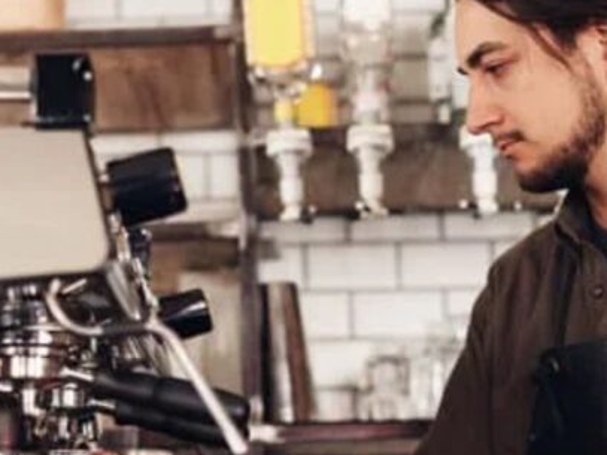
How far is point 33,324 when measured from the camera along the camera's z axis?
1087mm

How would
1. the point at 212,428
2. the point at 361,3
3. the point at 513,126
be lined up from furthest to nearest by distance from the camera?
1. the point at 361,3
2. the point at 513,126
3. the point at 212,428

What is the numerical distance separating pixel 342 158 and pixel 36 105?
1816 mm

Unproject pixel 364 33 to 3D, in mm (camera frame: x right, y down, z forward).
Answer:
(120, -382, 2747)

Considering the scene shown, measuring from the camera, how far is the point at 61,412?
1.20 m

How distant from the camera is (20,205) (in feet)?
3.30

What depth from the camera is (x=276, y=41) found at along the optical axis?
260 centimetres

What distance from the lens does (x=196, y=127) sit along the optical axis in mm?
3101

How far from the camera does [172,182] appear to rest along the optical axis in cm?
118

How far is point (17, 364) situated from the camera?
112cm

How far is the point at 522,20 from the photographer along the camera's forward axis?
171 centimetres

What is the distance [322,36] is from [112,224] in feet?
7.00

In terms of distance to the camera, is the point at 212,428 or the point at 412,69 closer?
the point at 212,428

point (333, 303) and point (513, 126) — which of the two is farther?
point (333, 303)

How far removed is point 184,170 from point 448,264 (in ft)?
2.03

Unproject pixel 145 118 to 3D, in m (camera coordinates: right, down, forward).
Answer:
(-0.35, -0.24, 3.03)

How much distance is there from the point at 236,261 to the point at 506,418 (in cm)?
117

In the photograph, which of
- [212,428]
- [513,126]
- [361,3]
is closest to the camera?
[212,428]

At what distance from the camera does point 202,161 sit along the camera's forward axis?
308cm

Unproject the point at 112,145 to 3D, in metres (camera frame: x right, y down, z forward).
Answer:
(-0.42, -0.18, 3.07)

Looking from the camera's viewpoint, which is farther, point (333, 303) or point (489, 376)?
point (333, 303)

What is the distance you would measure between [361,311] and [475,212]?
326 millimetres

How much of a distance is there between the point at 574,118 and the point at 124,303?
0.80m
